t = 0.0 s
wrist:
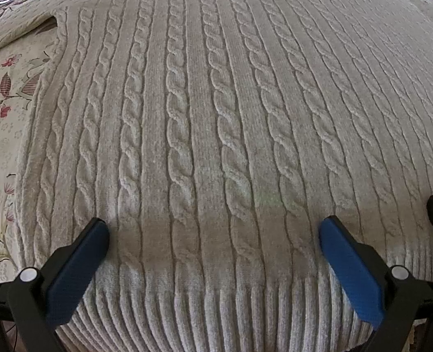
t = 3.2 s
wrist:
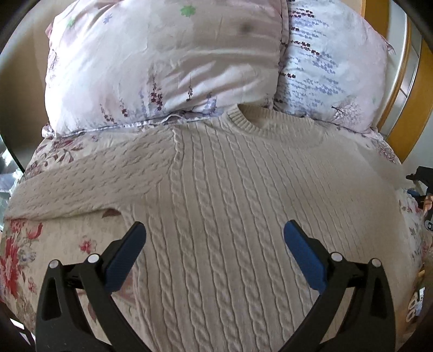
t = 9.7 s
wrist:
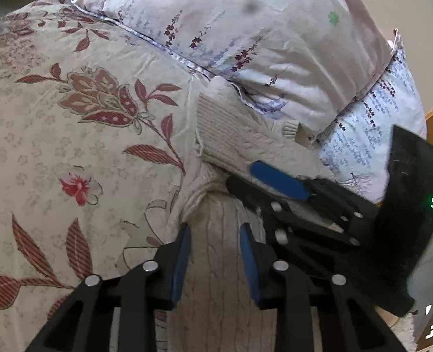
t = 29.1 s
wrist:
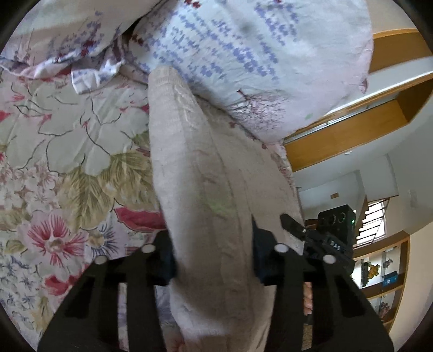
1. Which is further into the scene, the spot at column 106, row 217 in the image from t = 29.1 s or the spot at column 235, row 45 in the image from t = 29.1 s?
That's the spot at column 235, row 45 in the image from t = 29.1 s.
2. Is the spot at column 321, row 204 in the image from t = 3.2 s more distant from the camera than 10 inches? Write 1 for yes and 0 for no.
0
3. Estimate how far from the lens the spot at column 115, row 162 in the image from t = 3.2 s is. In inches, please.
Close to 8.4 inches.
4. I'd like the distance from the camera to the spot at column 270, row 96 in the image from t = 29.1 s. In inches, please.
About 8.6 inches.
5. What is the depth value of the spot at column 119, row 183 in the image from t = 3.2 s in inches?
Approximately 7.6 inches.
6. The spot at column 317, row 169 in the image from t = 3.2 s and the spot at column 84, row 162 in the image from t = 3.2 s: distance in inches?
15.3 inches
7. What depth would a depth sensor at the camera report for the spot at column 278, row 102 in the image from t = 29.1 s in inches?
Somewhere near 9.2 inches.
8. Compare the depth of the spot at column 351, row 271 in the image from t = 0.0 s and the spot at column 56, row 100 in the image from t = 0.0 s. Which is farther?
the spot at column 56, row 100 in the image from t = 0.0 s
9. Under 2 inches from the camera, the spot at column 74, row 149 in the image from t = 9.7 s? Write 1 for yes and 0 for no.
0
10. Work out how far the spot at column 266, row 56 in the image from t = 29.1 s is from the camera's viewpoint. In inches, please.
Depth: 6.0 inches.
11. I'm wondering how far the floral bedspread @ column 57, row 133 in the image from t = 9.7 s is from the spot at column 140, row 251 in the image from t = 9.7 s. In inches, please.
About 3.7 inches apart.
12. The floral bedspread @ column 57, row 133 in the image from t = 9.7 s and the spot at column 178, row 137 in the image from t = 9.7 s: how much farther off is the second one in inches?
The spot at column 178, row 137 in the image from t = 9.7 s sits 2.9 inches further back.
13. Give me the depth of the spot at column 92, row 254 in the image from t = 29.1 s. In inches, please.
The depth is 2.9 inches.
